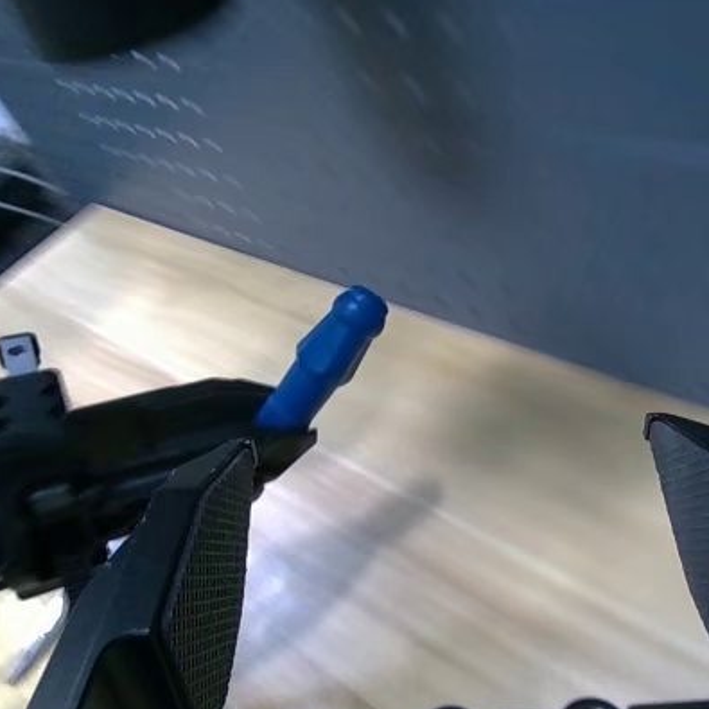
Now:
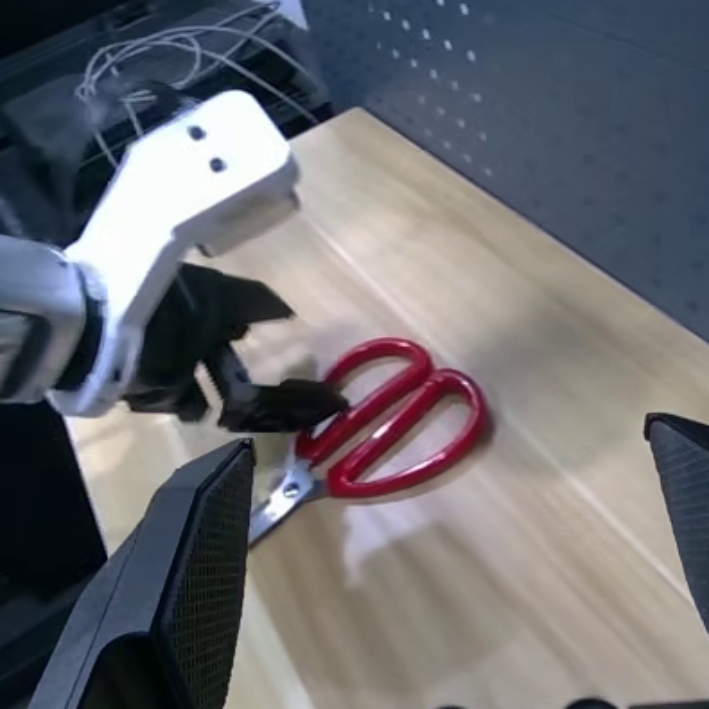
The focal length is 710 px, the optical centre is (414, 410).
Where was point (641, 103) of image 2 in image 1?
[329, 147]
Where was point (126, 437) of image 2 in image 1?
out of view
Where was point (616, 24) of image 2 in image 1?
[287, 92]
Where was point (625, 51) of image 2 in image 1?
[301, 110]
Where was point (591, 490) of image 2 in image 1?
[391, 466]
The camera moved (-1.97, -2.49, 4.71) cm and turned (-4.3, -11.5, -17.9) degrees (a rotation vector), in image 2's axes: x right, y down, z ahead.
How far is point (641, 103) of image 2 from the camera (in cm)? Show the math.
Match in image 1: (329, 147)
Lens distortion: small
With the camera's turn undone = (329, 147) rotated by (4.3, 11.5, 17.9) degrees = (566, 91)
Disparity in x = 566 − 641 = -75 px
Pixels from centre = 566 − 414 = 152 px
Depth = (focal length × move right − pixels from centre × move ahead) ÷ disparity = (710 × (-1.97) − 152 × 4.71) ÷ (-75) = (-1398.7 − 715.92) ÷ (-75) = -2114.62 ÷ (-75) = 28.2 cm
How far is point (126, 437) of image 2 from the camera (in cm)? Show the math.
Match in image 1: out of view, so can't triangulate
Depth ≈ 37.9 cm
